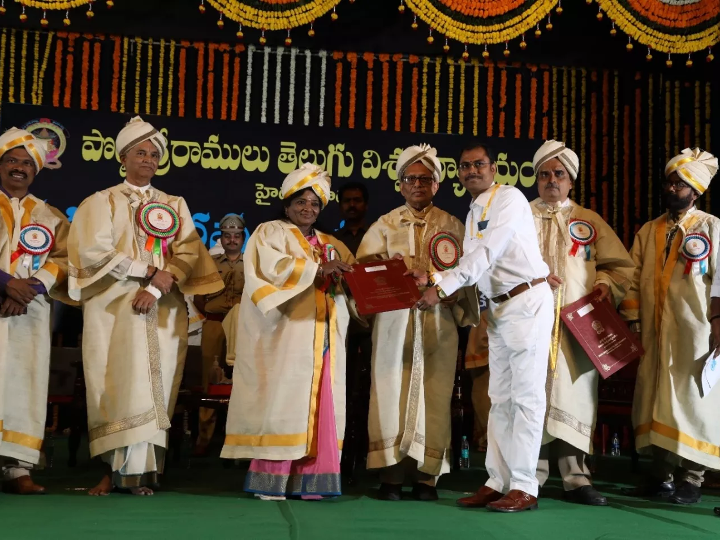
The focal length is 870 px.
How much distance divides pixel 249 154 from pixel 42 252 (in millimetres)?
3429

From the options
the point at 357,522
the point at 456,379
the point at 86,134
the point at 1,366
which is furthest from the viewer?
the point at 86,134

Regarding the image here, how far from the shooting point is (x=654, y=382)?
4843mm

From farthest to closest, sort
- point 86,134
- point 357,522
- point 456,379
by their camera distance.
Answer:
point 86,134
point 456,379
point 357,522

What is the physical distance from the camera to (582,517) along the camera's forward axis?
3968 millimetres

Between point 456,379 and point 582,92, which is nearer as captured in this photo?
point 456,379

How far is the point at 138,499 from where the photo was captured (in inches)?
165

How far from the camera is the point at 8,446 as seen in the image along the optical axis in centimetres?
442

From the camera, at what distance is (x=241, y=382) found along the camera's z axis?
4.53 meters

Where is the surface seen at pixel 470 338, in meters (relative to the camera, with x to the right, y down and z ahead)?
(0.85, 0.53, 6.70)

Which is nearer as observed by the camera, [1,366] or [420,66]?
[1,366]

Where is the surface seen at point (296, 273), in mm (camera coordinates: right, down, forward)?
(-323, 20, 4461)

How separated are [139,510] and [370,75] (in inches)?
199

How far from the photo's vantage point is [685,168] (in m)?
4.91

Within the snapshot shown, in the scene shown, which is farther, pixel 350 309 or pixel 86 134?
pixel 86 134

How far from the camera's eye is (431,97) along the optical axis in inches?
315

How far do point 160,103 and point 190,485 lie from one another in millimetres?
4003

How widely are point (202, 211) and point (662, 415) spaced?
178 inches

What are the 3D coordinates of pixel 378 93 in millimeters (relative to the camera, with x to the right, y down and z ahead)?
(170, -1614, 7977)

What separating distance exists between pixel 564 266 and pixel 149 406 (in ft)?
7.64

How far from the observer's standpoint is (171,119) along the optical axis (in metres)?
7.83

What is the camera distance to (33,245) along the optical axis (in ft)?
15.2

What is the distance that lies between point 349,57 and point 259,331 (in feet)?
13.4
